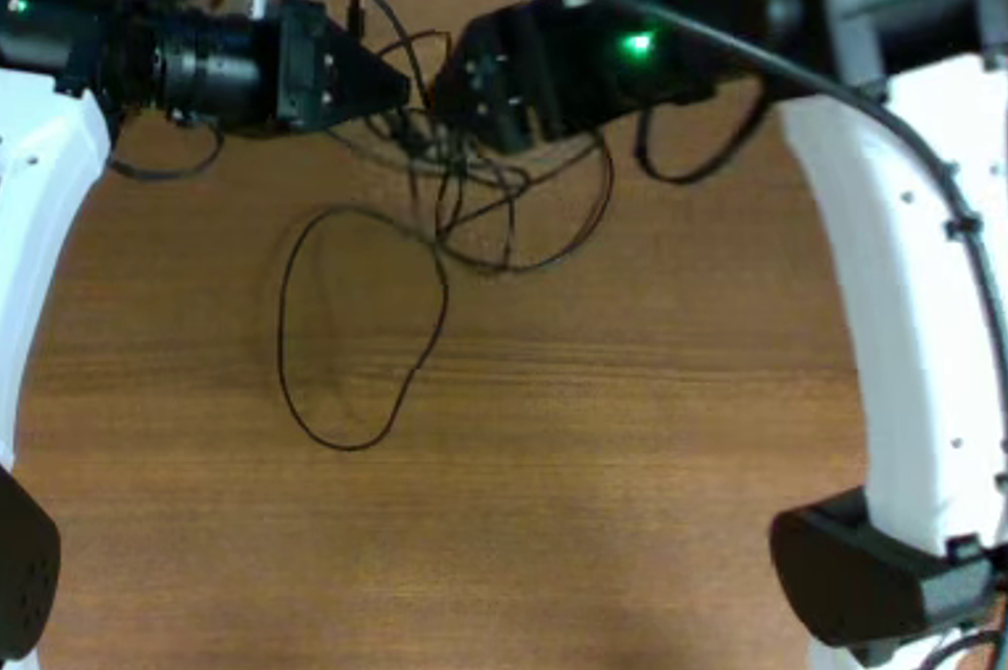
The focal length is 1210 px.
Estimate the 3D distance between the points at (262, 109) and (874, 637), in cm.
39.4
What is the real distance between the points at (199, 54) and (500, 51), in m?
0.170
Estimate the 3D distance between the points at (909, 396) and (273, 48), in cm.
36.0
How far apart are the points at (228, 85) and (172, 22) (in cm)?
4.4
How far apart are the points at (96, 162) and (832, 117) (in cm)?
32.0
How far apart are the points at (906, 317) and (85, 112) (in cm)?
34.7
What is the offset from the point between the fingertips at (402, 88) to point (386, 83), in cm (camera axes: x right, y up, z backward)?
-1.0, 0.1, 1.1
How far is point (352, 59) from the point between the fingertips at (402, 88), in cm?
3.9
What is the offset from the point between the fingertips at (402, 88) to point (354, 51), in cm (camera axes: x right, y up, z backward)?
-2.8, 1.6, 2.6
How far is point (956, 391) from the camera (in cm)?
43.7
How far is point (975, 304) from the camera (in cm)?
43.2
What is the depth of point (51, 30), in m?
0.544
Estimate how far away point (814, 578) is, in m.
0.527
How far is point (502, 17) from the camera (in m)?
0.563
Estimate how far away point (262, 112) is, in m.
0.653
